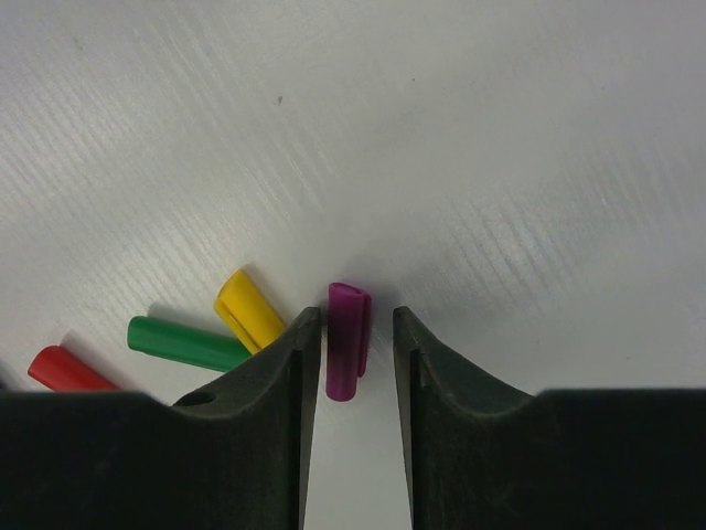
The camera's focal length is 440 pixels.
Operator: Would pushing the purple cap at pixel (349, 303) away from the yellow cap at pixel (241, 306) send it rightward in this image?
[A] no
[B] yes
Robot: [B] yes
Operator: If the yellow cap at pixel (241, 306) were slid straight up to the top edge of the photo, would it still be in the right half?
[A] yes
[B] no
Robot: [B] no
